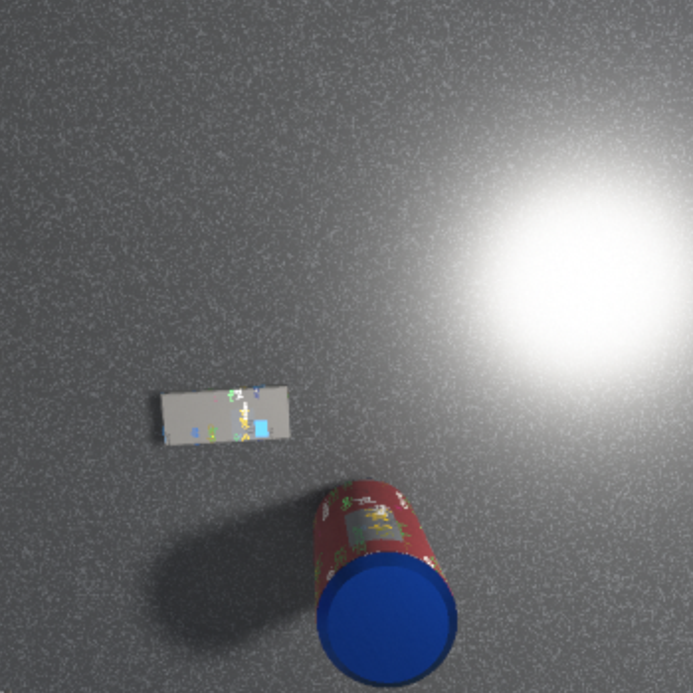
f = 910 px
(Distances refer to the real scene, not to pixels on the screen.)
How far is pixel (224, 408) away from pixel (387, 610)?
15.1 cm.

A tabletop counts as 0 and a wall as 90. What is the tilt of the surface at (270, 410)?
0°.

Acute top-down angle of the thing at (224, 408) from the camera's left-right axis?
3°.

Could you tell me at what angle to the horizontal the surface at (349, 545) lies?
90°.

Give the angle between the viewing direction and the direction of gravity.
5°.

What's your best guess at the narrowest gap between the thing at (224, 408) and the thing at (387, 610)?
3.5 cm.

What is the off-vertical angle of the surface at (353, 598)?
90°.

